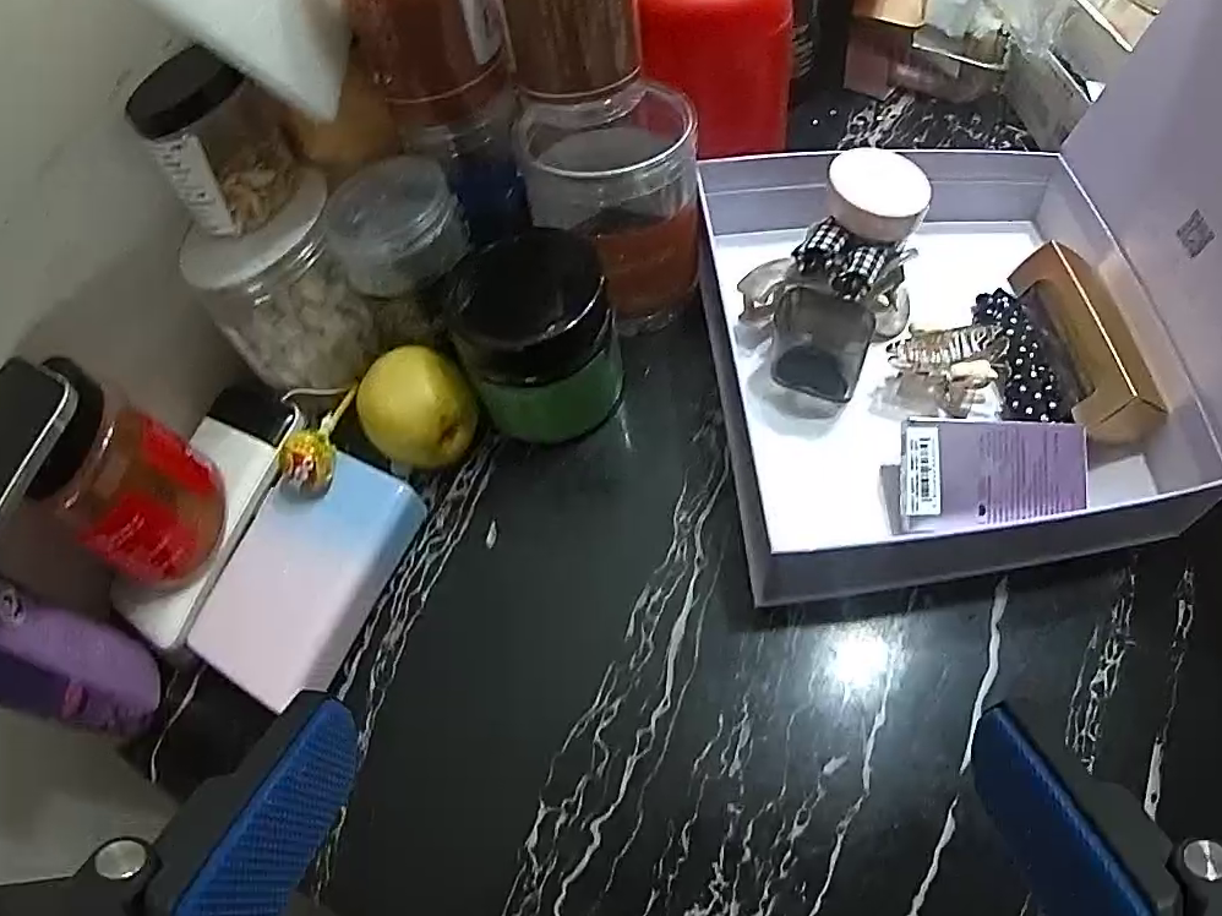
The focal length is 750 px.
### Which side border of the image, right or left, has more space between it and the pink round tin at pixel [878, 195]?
left

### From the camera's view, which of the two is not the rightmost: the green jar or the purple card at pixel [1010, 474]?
the green jar

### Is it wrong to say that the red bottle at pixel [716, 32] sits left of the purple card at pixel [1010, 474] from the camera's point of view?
no

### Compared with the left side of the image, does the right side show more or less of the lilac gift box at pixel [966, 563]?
more

